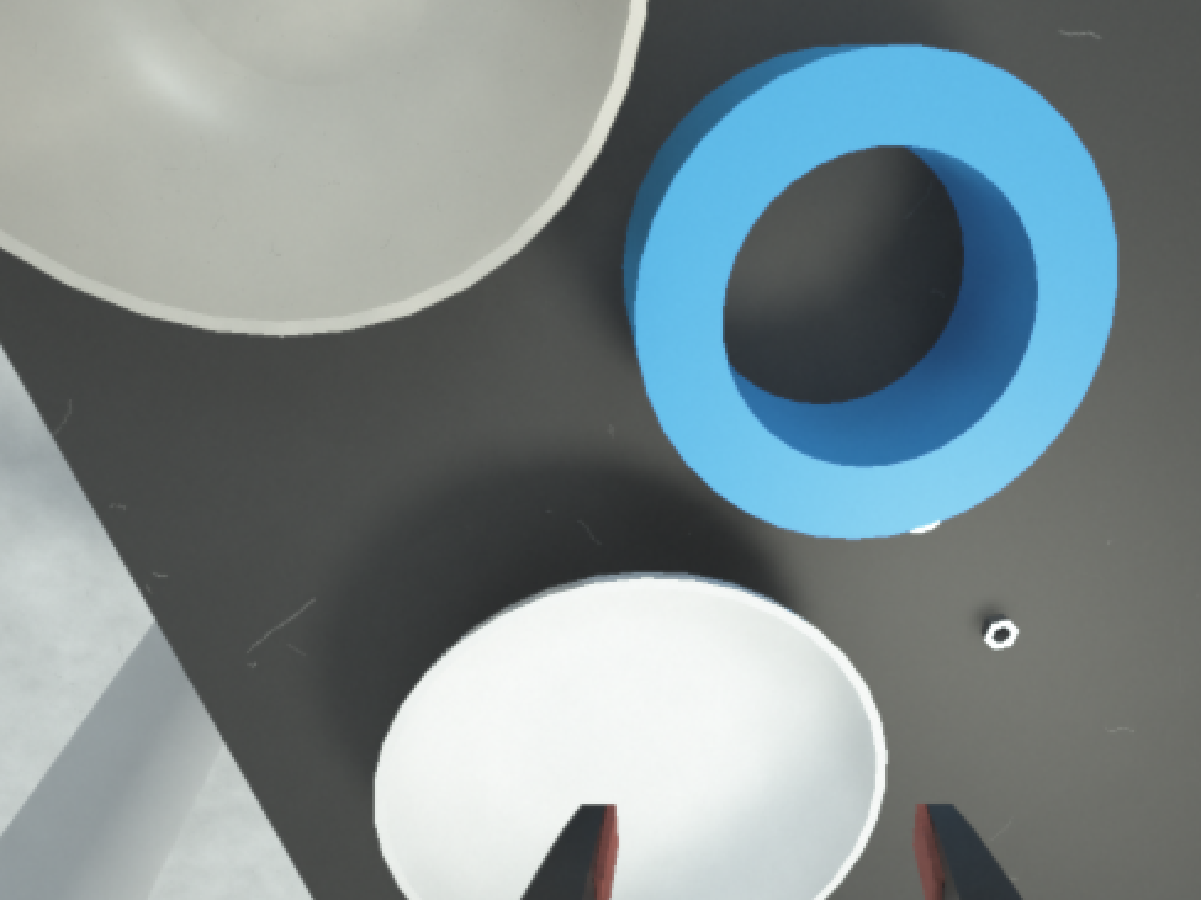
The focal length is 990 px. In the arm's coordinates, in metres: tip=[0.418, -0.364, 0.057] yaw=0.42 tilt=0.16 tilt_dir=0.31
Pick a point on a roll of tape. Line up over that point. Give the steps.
Roll of tape: at (990, 339)
Going straight down, the gripper lands at: (676, 481)
Error right in the picture ≈ 0.081 m
Error up in the picture ≈ 0.047 m
Picture right, in the arm's axes = (cos(yaw), sin(yaw)) = (cos(0.42), sin(0.42)) = (0.913, 0.408)
Picture up, in the arm's axes = (-sin(yaw), cos(yaw)) = (-0.408, 0.913)
Move = error right × picture right + error up × picture up = 0.081 × (0.913, 0.408) + 0.047 × (-0.408, 0.913) = (0.055, 0.076) m
New position = tip + move = (0.418, -0.364) + (0.055, 0.076) = (0.473, -0.288) m
Length of the move = √(0.055² + 0.076²) = 0.094 m
Lined up to begin with (within 0.02 m)? 0.094 ≥ 0.02, so no
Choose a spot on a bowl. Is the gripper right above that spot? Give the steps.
Bowl: at (644, 728)
Going straight down, the gripper lands at: (676, 481)
Error right in the picture ≈ -0.014 m
Error up in the picture ≈ -0.085 m
Picture right, in the arm's axes = (cos(yaw), sin(yaw)) = (cos(0.42), sin(0.42)) = (0.913, 0.408)
Picture up, in the arm's axes = (-sin(yaw), cos(yaw)) = (-0.408, 0.913)
Move = error right × picture right + error up × picture up = -0.014 × (0.913, 0.408) + (-0.085) × (-0.408, 0.913) = (0.022, -0.083) m
New position = tip + move = (0.418, -0.364) + (0.022, -0.083) = (0.440, -0.447) m
Length of the move = √(0.022² + (-0.083)²) = 0.086 m
Lined up (within 0.02 m)? 0.086 ≥ 0.02, so no
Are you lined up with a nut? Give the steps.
Nut: at (1004, 634)
Going straight down, the gripper lands at: (676, 481)
Error right in the picture ≈ 0.108 m
Error up in the picture ≈ -0.064 m
Picture right, in the arm's axes = (cos(yaw), sin(yaw)) = (cos(0.42), sin(0.42)) = (0.913, 0.408)
Picture up, in the arm's axes = (-sin(yaw), cos(yaw)) = (-0.408, 0.913)
Move = error right × picture right + error up × picture up = 0.108 × (0.913, 0.408) + (-0.064) × (-0.408, 0.913) = (0.125, -0.014) m
New position = tip + move = (0.418, -0.364) + (0.125, -0.014) = (0.543, -0.378) m
Length of the move = √(0.125² + (-0.014)²) = 0.126 m
Lined up (within 0.02 m)? 0.126 ≥ 0.02, so no
